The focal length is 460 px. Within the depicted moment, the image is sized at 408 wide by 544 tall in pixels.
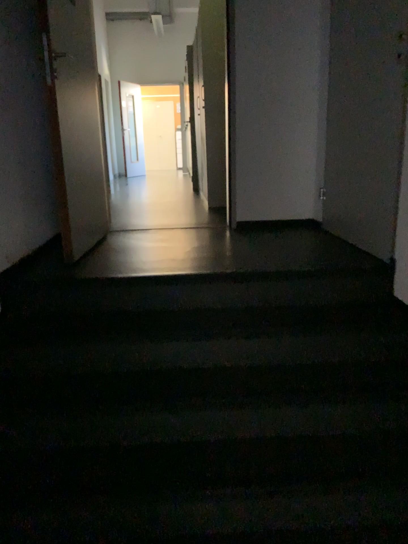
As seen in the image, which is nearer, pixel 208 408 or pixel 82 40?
pixel 208 408

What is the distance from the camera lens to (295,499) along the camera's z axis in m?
1.51

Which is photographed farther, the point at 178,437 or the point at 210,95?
the point at 210,95

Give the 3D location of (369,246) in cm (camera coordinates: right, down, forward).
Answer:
(87, -10, 237)

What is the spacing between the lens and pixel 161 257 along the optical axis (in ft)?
8.22

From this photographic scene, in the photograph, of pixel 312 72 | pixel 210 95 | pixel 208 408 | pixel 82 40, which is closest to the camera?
pixel 208 408

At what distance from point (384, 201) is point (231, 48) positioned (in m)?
1.59

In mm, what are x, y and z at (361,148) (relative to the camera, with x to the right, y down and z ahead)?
(844, -626, 2434)

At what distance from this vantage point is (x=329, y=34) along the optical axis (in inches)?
115

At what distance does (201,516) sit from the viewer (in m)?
1.50

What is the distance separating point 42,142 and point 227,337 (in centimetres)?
172

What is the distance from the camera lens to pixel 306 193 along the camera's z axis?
3320 mm

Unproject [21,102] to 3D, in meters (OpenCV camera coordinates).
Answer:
(-0.97, -0.87, 2.42)

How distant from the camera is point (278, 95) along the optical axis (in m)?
3.14

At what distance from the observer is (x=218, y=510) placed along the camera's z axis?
1.50 meters

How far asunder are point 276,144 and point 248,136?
0.68ft

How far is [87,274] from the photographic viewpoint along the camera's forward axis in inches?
87.0

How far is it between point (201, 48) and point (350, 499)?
4198mm

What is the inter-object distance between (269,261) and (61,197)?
4.25ft

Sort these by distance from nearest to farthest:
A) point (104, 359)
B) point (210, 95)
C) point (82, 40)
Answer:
point (104, 359), point (82, 40), point (210, 95)

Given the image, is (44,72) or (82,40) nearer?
(82,40)

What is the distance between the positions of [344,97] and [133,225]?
5.58 feet

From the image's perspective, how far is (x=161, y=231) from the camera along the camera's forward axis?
3.23 meters
